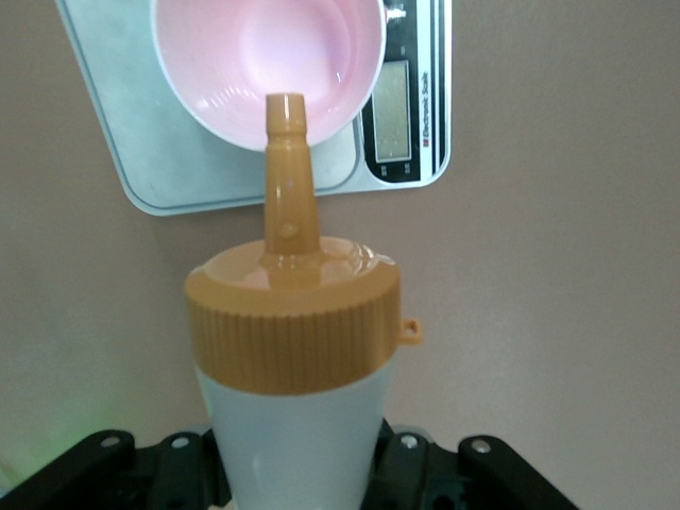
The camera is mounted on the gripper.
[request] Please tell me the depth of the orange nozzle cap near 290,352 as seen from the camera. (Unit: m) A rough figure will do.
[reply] 0.08m
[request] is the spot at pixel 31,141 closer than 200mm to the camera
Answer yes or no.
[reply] No
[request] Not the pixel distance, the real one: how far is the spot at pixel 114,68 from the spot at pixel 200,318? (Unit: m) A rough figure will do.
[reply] 0.19m
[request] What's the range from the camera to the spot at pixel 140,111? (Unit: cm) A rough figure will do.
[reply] 23cm
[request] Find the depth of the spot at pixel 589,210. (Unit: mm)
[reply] 281mm
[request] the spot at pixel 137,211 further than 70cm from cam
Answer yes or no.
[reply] No
